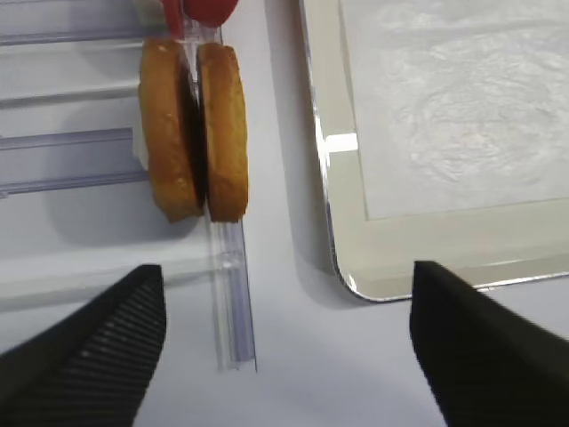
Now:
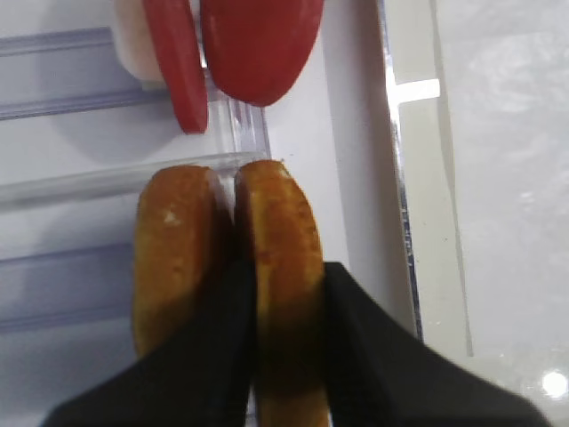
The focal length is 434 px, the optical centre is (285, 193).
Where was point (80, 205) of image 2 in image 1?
[91, 102]
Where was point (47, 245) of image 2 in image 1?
[66, 129]
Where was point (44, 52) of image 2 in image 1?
[73, 0]
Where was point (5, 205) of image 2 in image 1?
[38, 100]
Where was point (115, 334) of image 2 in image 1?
[111, 196]
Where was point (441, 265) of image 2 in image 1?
[345, 154]
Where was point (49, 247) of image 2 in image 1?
[67, 131]
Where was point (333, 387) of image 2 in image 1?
on the gripper
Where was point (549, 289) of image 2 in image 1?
[421, 173]
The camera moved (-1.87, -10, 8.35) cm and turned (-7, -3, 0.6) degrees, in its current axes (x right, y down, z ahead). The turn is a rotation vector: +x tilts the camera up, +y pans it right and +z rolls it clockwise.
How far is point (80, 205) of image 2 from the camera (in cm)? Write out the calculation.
In image 1: (91, 102)
Lens distortion: small
With the camera's turn undone = (91, 102) rotated by (7, 3, -0.6) degrees = (111, 50)
Parallax in y = 50 − 205 = -155 px
Pixels from centre = 50 − 193 = -143 px
Depth = (focal length × move down − pixels from centre × move ahead) ÷ parallax = (434 × (-10) − (-143) × 8.35) ÷ (-155) = (-4340 − (-1194.05)) ÷ (-155) = -3145.95 ÷ (-155) = 20.3 cm
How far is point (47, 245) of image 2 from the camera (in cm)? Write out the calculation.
In image 1: (66, 129)
Lens distortion: small
With the camera's turn undone = (66, 129) rotated by (7, 3, -0.6) degrees = (88, 78)
Parallax in y = 78 − 245 = -167 px
Pixels from centre = 78 − 193 = -115 px
Depth = (focal length × move down − pixels from centre × move ahead) ÷ parallax = (434 × (-10) − (-115) × 8.35) ÷ (-167) = (-4340 − (-960.25)) ÷ (-167) = -3379.75 ÷ (-167) = 20.2 cm
